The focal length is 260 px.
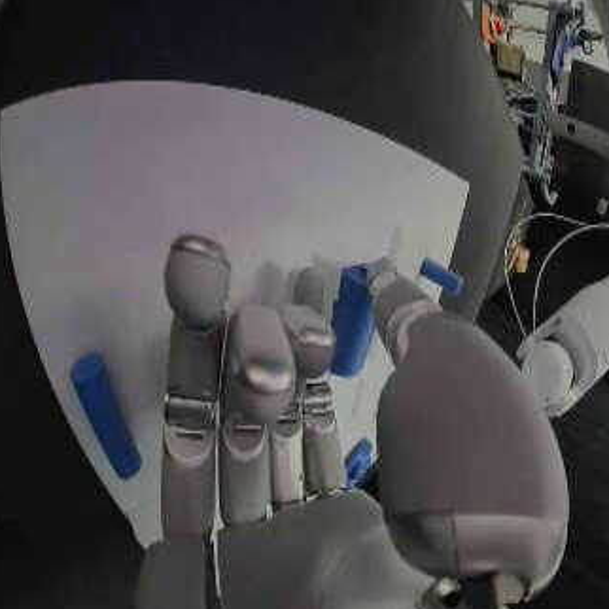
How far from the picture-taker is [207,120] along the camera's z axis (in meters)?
0.094

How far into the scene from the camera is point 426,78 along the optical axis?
0.163m

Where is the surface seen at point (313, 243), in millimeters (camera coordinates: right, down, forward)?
(5, -29, 151)

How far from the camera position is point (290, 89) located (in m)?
0.111

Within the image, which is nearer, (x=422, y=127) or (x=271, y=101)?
(x=271, y=101)

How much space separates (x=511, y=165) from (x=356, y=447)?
533mm

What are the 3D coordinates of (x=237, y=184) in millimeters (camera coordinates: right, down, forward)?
(-31, -44, 113)

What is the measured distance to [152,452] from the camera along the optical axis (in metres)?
0.123

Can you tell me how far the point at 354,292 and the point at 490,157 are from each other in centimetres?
33.8

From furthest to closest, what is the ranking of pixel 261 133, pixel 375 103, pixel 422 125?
pixel 422 125, pixel 375 103, pixel 261 133

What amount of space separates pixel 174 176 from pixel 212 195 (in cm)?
1.8

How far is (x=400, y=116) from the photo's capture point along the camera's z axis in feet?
0.530

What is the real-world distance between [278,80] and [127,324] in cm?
11.0

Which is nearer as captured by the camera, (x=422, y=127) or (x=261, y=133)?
(x=261, y=133)

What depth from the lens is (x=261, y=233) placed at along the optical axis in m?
0.129

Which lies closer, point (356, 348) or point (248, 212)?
point (248, 212)

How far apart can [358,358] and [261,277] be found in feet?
0.253

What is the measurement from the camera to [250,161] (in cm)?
11.3

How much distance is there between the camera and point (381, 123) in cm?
15.4

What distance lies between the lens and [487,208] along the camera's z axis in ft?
1.160

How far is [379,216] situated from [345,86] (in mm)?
79

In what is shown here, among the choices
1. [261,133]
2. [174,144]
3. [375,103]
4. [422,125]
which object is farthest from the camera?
[422,125]

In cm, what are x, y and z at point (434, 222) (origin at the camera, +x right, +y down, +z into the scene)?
(13.1, -7.2, 23.7)
